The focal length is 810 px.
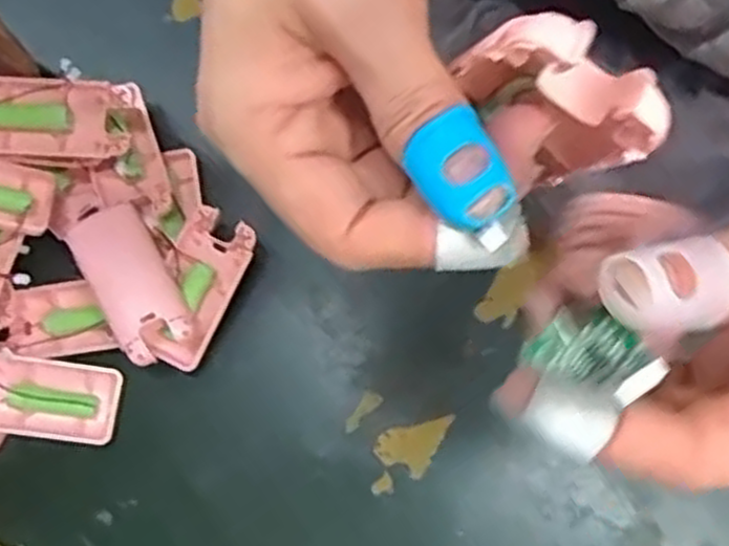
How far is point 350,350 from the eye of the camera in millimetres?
504

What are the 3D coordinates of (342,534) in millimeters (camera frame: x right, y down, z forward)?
(-13, 156, 480)

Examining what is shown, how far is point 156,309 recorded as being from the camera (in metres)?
0.466

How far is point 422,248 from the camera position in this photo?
19.1 cm

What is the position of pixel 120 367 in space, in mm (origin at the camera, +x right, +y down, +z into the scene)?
(-149, 58, 498)

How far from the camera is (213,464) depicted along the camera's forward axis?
487 mm

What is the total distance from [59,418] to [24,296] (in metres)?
0.080

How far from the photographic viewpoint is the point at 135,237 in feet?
1.568

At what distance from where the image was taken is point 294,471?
0.487 meters

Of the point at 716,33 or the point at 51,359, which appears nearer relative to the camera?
the point at 716,33

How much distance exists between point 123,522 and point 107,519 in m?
0.010

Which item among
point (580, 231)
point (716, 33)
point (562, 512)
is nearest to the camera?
point (716, 33)

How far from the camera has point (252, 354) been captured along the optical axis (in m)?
0.501

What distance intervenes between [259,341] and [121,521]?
13.5 cm

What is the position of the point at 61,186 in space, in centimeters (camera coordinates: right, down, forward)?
(-19.0, -5.5, 51.5)

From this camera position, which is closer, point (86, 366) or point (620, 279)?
point (620, 279)

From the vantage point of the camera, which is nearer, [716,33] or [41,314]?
[716,33]

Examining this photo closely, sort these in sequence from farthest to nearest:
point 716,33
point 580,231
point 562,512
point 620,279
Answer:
point 562,512
point 580,231
point 716,33
point 620,279

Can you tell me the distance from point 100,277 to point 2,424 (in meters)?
0.108

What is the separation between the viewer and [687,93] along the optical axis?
0.276 metres

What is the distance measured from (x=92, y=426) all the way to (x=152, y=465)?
4.4 centimetres

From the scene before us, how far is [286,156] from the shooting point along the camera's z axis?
18.6 cm

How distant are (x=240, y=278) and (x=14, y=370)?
146mm
